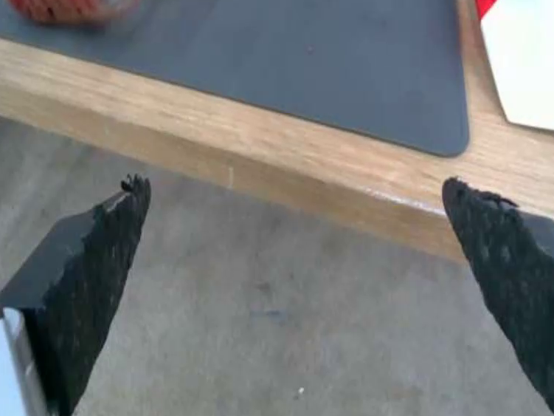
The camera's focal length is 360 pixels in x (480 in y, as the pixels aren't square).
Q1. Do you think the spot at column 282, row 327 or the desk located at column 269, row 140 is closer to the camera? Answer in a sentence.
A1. Between the spot at column 282, row 327 and the desk located at column 269, row 140, the one more in the foreground is the desk located at column 269, row 140.

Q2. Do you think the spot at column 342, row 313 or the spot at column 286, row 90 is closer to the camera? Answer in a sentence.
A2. Between the spot at column 342, row 313 and the spot at column 286, row 90, the one more in the foreground is the spot at column 286, row 90.

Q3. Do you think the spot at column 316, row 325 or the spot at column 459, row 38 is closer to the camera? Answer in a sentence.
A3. Between the spot at column 316, row 325 and the spot at column 459, row 38, the one more in the foreground is the spot at column 459, row 38.

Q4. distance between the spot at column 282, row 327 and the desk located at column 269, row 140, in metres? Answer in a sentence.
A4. The distance of the spot at column 282, row 327 from the desk located at column 269, row 140 is about 0.804 m.

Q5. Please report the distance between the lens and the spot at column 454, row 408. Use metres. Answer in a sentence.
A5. In camera coordinates, the spot at column 454, row 408 has a depth of 0.892 m.

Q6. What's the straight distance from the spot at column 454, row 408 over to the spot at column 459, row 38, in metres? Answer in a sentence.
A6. The segment joining the spot at column 454, row 408 and the spot at column 459, row 38 has a length of 0.868 m.

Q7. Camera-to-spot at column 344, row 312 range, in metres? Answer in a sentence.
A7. Measured from the camera, the spot at column 344, row 312 is 0.974 m away.

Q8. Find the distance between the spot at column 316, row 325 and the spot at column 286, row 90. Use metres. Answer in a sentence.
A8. The distance of the spot at column 316, row 325 from the spot at column 286, row 90 is about 0.814 m.

